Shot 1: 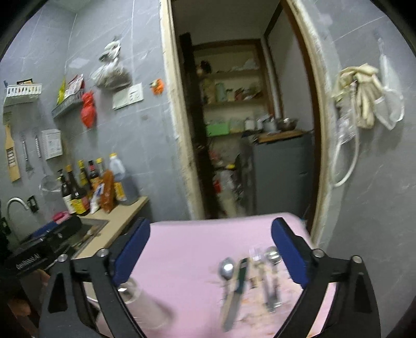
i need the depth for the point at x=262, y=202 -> 113.9 centimetres
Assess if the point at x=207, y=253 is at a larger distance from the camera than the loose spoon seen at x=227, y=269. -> Yes
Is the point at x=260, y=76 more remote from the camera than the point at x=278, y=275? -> Yes
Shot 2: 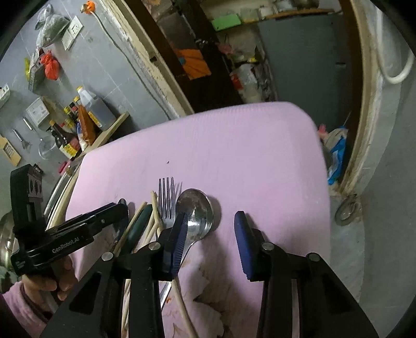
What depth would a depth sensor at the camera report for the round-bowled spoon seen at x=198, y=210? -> 12.5 centimetres
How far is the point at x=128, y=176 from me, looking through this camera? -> 23.0 centimetres
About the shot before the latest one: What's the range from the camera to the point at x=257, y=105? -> 182.9 centimetres
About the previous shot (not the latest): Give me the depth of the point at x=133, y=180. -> 75.6 centimetres
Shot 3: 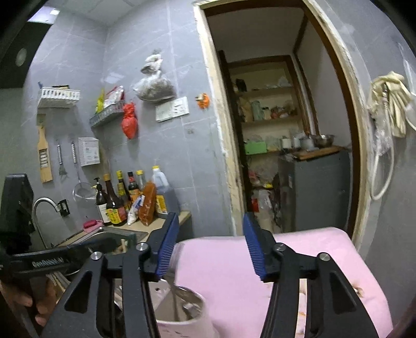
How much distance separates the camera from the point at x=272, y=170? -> 188.3 centimetres
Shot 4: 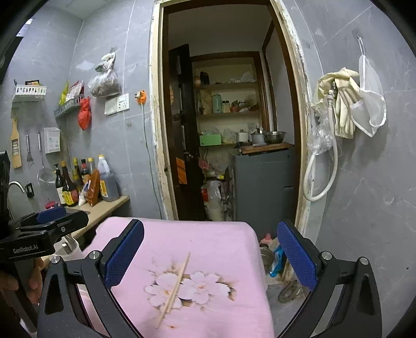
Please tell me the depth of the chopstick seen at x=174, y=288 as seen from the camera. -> 26.6 centimetres
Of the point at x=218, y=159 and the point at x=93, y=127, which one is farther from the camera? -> The point at x=218, y=159
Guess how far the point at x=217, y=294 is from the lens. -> 24.7 centimetres
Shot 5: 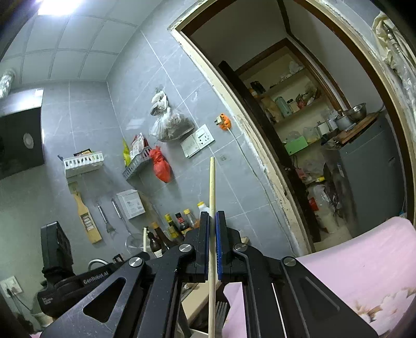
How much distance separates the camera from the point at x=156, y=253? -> 75.6 centimetres
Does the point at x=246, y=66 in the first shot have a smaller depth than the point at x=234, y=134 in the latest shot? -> No
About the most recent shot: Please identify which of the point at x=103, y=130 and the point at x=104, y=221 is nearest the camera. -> The point at x=104, y=221
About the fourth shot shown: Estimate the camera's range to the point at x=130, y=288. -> 25.3 centimetres
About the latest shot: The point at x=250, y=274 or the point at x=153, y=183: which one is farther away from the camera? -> The point at x=153, y=183
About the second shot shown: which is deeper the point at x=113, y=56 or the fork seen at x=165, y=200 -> The point at x=113, y=56
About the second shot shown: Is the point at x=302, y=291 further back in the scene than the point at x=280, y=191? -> No
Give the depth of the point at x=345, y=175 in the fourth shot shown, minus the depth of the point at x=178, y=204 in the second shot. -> 35.8 centimetres
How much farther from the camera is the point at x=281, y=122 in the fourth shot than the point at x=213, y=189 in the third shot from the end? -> 68.0 centimetres
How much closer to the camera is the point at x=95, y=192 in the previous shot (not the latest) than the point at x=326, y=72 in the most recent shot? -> 32.1 centimetres
